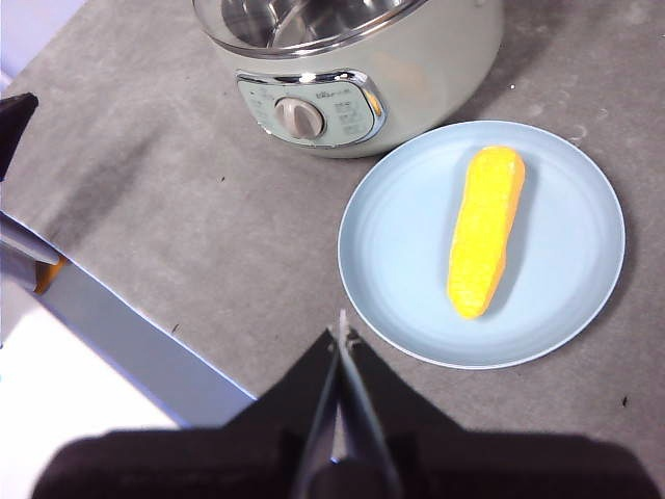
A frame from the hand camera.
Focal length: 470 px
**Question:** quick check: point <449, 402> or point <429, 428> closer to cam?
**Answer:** That's point <429, 428>.

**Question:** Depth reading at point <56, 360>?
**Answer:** That's 45.5 centimeters.

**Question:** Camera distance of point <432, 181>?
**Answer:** Looks like 39.2 centimeters.

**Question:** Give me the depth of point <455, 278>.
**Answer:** The camera is 32.1 centimeters from point <455, 278>.

